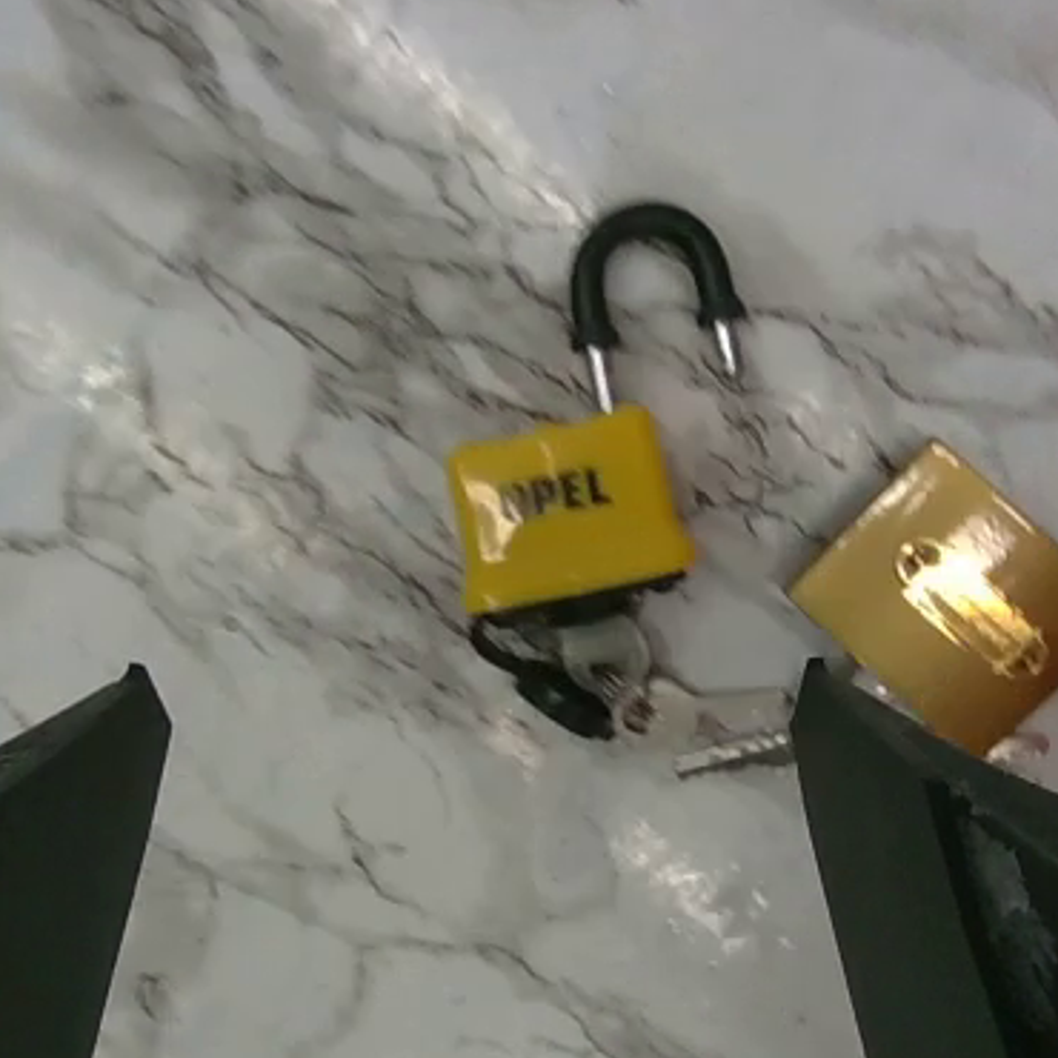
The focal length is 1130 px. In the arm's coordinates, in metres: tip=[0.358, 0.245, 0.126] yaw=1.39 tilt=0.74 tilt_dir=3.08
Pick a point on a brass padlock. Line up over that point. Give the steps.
Brass padlock: at (947, 593)
Where the gripper would land: (529, 600)
Offset right in the image ~ 0.086 m
Offset up in the image ~ -0.001 m
Image right, in the arm's axes = (cos(yaw), sin(yaw)) = (cos(1.39), sin(1.39)) = (0.180, 0.984)
Image up, in the arm's axes = (-sin(yaw), cos(yaw)) = (-0.984, 0.180)
Move = offset right * image right + offset up * image up = 0.086 * (0.180, 0.984) + (-0.001) * (-0.984, 0.180) = (0.016, 0.084) m
Goal = tip + move = (0.358, 0.245) + (0.016, 0.084) = (0.374, 0.329) m
Length of the move = sqrt(0.016**2 + 0.084**2) = 0.086 m
Lined up before the move (within 0.02 m)? 0.086 >= 0.02, so no
